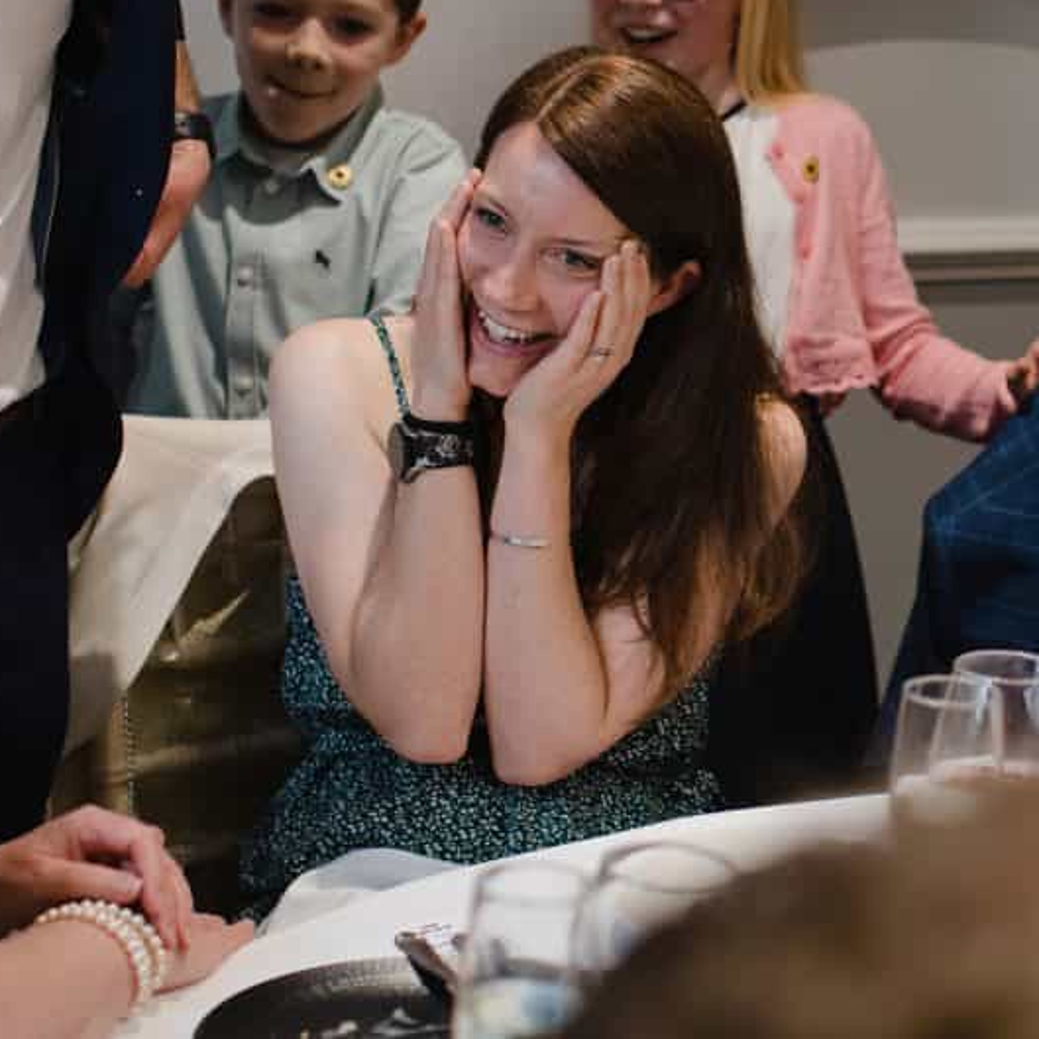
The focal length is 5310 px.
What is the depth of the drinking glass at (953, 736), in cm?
247.1
